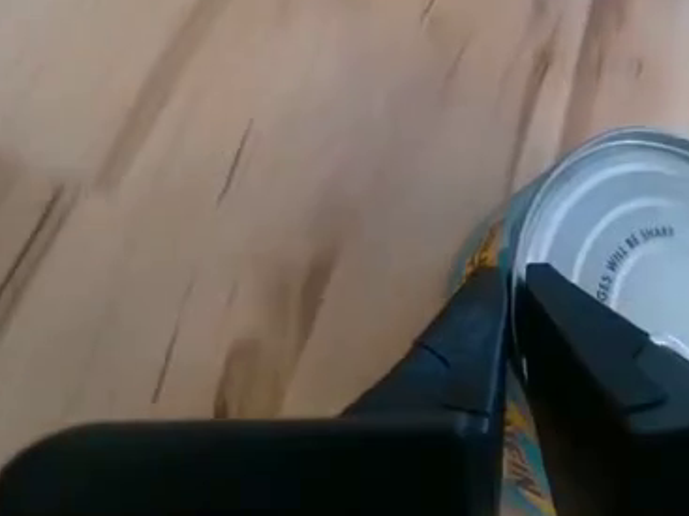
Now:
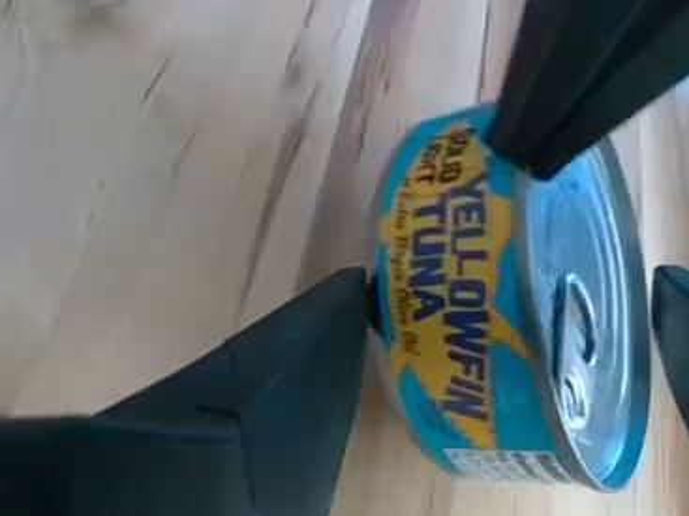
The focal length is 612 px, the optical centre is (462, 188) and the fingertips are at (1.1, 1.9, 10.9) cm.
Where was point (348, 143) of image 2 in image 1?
[593, 65]
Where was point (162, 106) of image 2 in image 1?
[435, 25]
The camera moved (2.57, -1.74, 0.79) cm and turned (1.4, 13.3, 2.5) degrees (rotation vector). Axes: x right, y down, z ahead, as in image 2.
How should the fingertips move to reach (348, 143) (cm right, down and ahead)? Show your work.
In image 1: (593, 65)
Lens distortion: small
With the camera's turn undone = (593, 65) rotated by (-1.4, -13.3, -2.5) degrees = (444, 81)
Parallax in x = 444 − 348 = 96 px
Pixels from centre = 444 − 462 = -18 px
Depth = (focal length × move right − pixels from centre × move ahead) ÷ parallax = (612 × 2.57 − (-18) × 0.79) ÷ 96 = (1572.84 − (-14.22)) ÷ 96 = 1587.06 ÷ 96 = 16.5 cm
Right of the camera = (x − centre x) × depth ÷ focal length = (348 − 462) × 16.5 ÷ 612 = -3.1 cm
Down from the camera = (y − centre y) × depth ÷ focal length = (143 − 188) × 16.5 ÷ 612 = -1.2 cm
From the fingertips = (right, down, depth) − fingertips = (-3.1, -1.2, 16.5) − (1.1, 1.9, 10.9) = (-4.2, -3.1, 5.6) cm
Between the fingers? no
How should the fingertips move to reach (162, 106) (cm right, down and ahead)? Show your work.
In image 1: (435, 25)
Lens distortion: small
With the camera's turn undone = (435, 25) rotated by (-1.4, -13.3, -2.5) degrees = (282, 39)
Parallax in x = 282 − 162 = 120 px
Pixels from centre = 282 − 462 = -180 px
Depth = (focal length × move right − pixels from centre × move ahead) ÷ parallax = (612 × 2.57 − (-180) × 0.79) ÷ 120 = (1572.84 − (-142.2)) ÷ 120 = 1715.04 ÷ 120 = 14.3 cm
Right of the camera = (x − centre x) × depth ÷ focal length = (162 − 462) × 14.3 ÷ 612 = -7.0 cm
Down from the camera = (y − centre y) × depth ÷ focal length = (106 − 188) × 14.3 ÷ 612 = -1.9 cm
From the fingertips = (right, down, depth) − fingertips = (-7.0, -1.9, 14.3) − (1.1, 1.9, 10.9) = (-8.1, -3.8, 3.4) cm
Between the fingers? no
